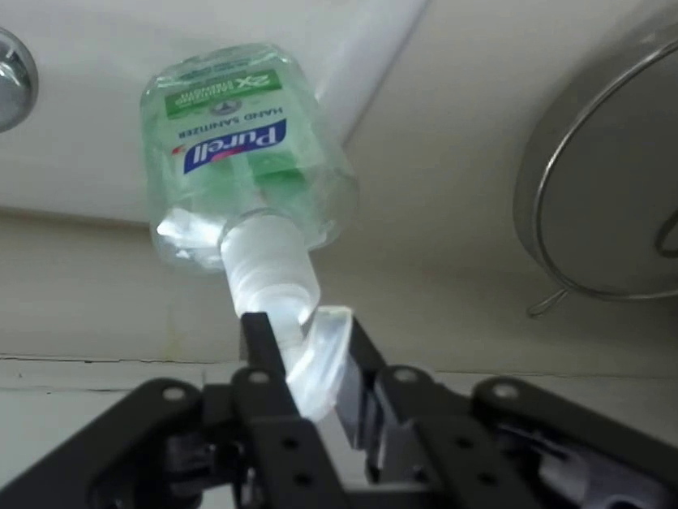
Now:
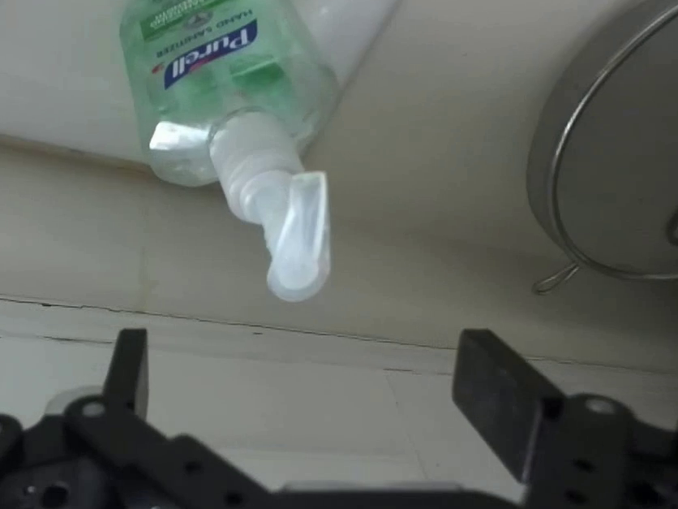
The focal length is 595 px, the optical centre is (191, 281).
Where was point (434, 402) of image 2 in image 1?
hidden
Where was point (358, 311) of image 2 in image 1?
hidden
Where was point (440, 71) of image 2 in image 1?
[427, 129]
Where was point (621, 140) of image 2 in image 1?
[601, 172]
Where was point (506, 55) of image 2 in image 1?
[486, 111]
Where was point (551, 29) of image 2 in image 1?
[526, 87]
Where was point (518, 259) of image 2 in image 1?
[515, 281]
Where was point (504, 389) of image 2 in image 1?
on the gripper
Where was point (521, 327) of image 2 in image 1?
[519, 347]
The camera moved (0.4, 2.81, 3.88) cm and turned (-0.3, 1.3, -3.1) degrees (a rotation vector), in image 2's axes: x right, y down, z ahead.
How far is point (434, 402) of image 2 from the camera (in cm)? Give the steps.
In image 1: hidden, so can't triangulate
Depth by eye ≈ 37.0 cm
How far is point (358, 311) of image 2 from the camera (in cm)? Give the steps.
In image 1: hidden, so can't triangulate
Depth by eye ≈ 36.8 cm
